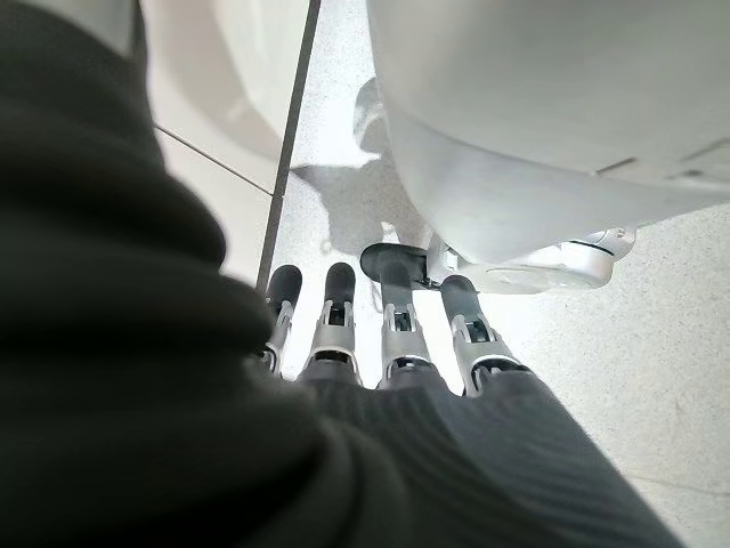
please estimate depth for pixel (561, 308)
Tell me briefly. It's roughly 50.2 cm from the lens.
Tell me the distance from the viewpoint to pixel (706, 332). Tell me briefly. The camera is 45.3 cm from pixel (706, 332).
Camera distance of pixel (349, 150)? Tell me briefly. Pixel (349, 150) sits about 53.8 cm away.
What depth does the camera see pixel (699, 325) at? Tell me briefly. Depth: 45.6 cm.
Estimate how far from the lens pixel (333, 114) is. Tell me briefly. 54.1 cm or so.
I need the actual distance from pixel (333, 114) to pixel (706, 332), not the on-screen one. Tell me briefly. My estimate is 62.2 cm.
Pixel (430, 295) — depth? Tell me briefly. Roughly 53.0 cm.
